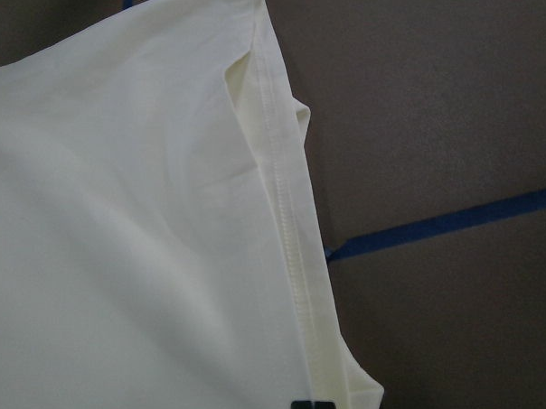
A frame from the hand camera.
> Less than 12 centimeters from the camera: is that where the spot at x=497, y=23 is? Write 1 for yes and 0 for no.
0
> Along the viewing direction, how far away is the spot at x=9, y=327, in centimeters?
25.0 centimeters
> Need depth of the spot at x=84, y=74 from the camera. I need it in centimeters.
34.4 centimeters
> Checking: how far is the spot at x=9, y=327 from the spot at x=271, y=307, in centimeters?
16.3 centimeters
> Of the two, the spot at x=429, y=225 and the spot at x=428, y=67, which is closest to the camera?
The spot at x=429, y=225
